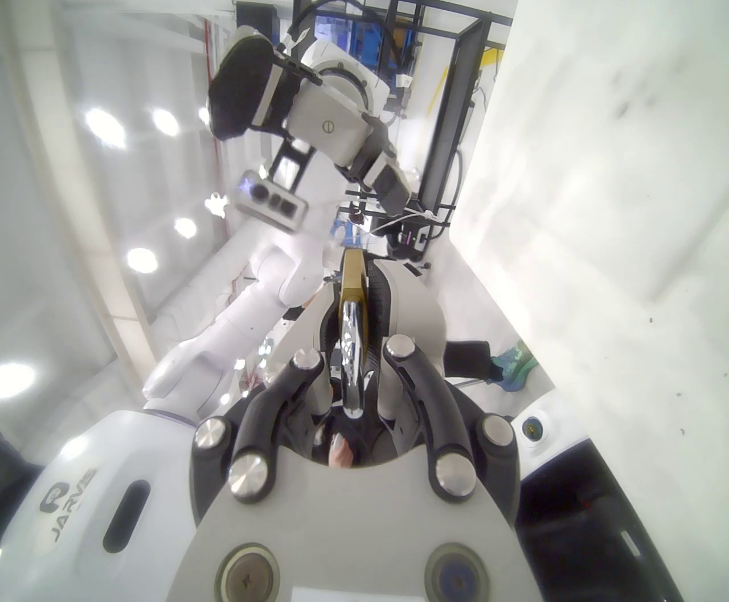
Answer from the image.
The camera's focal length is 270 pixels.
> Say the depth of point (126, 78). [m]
2.933 metres
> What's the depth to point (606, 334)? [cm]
20.2 centimetres
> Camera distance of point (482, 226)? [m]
0.416 metres
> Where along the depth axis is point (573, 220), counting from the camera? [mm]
245 millimetres
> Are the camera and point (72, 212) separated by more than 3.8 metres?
no
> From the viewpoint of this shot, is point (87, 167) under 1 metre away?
no
